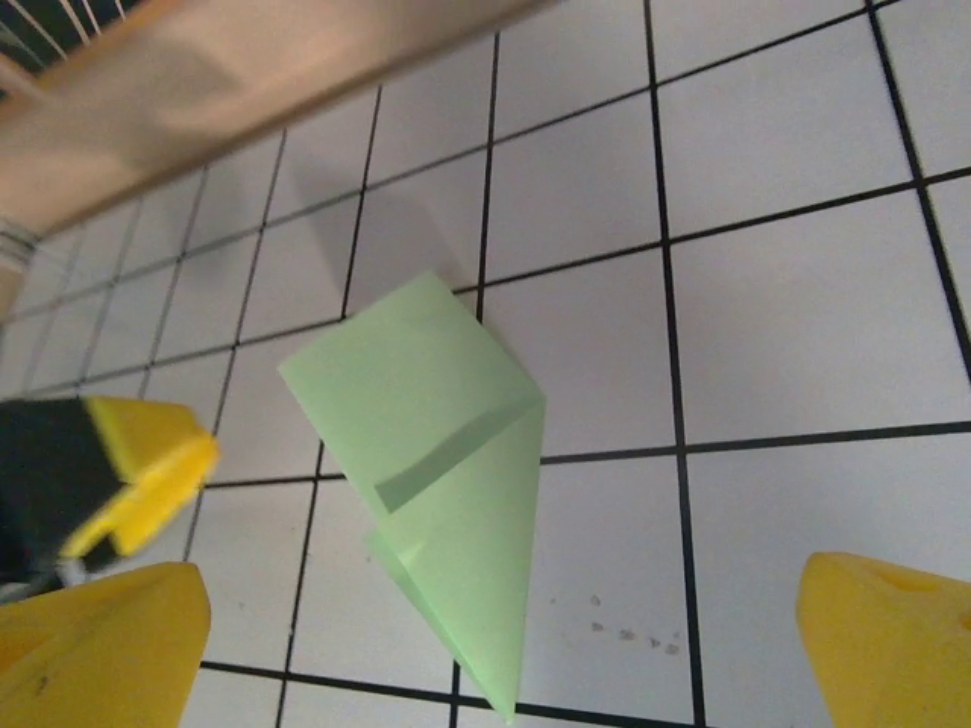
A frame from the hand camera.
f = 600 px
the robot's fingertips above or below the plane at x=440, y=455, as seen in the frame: below
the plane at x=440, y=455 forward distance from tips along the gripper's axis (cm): 16.8
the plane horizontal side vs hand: left
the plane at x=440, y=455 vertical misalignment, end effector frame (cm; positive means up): -9.0
